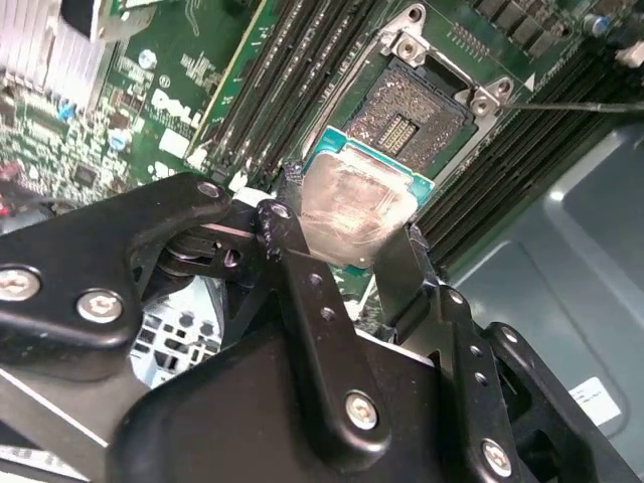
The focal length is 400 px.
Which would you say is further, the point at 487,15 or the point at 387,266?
the point at 487,15

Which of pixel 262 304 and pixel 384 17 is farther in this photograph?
pixel 384 17

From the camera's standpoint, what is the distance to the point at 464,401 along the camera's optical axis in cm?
7.6

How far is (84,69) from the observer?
0.180 metres

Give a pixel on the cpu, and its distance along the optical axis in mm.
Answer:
[354, 206], 144 mm

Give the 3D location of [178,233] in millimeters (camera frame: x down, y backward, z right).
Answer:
(-1, -99, -35)

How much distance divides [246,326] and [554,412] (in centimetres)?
7.5

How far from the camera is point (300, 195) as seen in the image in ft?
0.432

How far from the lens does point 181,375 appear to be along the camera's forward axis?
2.47 inches

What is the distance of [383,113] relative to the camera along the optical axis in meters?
0.196

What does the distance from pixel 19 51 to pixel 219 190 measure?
0.480ft

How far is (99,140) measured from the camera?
0.687ft

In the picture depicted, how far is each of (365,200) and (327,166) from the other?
1.9cm

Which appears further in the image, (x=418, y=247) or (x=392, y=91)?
(x=392, y=91)

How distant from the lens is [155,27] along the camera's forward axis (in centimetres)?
17.8

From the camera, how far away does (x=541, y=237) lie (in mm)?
213

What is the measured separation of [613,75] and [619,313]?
0.109 meters

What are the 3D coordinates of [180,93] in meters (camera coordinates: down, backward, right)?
(-0.072, -0.195, -0.068)
